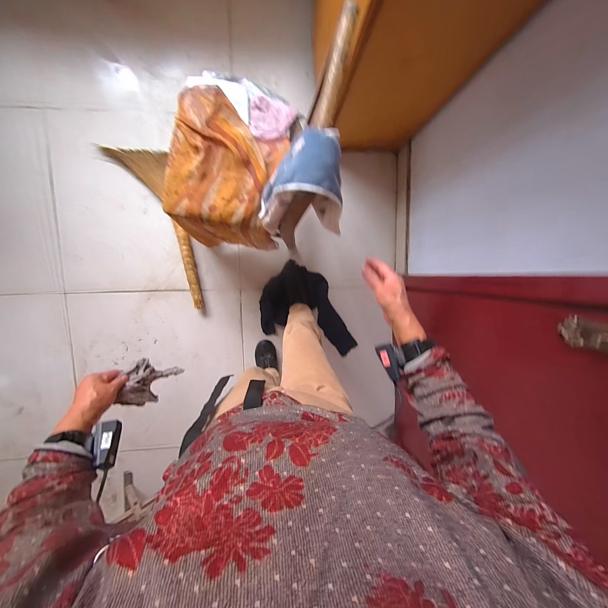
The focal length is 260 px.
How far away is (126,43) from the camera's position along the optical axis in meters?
1.139

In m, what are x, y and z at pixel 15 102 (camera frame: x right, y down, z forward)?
(-1.206, -0.843, 1.106)

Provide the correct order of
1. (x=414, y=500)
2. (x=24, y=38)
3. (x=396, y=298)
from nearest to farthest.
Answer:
(x=414, y=500) → (x=396, y=298) → (x=24, y=38)

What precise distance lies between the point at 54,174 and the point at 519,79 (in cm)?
173.1

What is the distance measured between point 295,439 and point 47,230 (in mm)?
1523

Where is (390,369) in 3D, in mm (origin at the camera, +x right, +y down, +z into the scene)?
(156, 119, 479)

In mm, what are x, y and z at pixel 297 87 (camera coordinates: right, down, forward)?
(-28, -984, 1199)

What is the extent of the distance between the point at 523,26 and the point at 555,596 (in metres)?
1.111

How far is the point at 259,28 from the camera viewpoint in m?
1.185

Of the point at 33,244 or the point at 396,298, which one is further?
the point at 33,244

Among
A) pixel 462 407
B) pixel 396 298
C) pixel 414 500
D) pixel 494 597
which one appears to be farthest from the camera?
pixel 396 298

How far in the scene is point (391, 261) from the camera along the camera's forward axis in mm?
1350

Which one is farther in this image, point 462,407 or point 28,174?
point 28,174

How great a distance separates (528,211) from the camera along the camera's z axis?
816 mm

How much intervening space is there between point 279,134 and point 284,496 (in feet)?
2.947

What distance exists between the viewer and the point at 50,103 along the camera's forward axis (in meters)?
1.116

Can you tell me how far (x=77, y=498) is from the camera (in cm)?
34.4

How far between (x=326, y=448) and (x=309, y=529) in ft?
0.265

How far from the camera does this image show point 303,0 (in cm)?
114.6

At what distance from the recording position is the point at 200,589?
161 mm

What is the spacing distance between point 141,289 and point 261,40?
1.257 metres

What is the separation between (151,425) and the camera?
4.378ft
